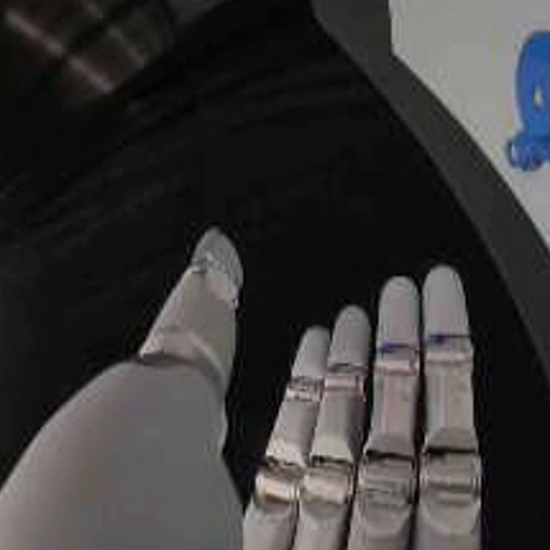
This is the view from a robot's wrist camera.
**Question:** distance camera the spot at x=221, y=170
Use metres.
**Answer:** approx. 1.047 m

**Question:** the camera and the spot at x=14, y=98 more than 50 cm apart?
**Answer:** yep

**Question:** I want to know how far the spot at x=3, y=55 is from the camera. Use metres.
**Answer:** approx. 0.982 m

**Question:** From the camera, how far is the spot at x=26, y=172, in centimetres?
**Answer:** approx. 127.1 cm

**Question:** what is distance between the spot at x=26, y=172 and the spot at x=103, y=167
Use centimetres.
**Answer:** approx. 38.5 cm

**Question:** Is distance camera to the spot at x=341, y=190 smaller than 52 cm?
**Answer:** nope

